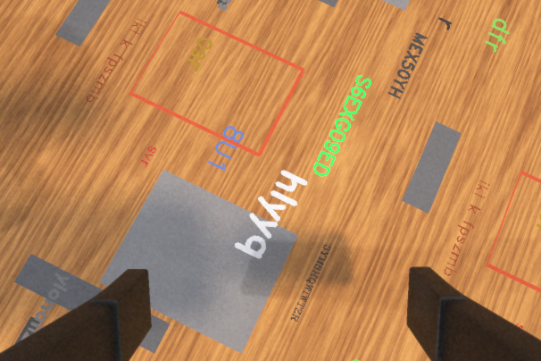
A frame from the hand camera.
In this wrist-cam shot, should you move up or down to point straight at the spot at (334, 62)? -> Up, in the camera frame.
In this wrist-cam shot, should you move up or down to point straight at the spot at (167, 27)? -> Up, in the camera frame.
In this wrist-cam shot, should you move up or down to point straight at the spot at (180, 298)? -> Down, in the camera frame.
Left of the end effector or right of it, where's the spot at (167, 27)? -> The spot at (167, 27)? left.
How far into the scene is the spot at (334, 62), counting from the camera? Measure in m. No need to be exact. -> Around 0.24 metres.
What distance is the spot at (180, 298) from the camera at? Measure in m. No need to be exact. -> It's about 0.21 metres away.
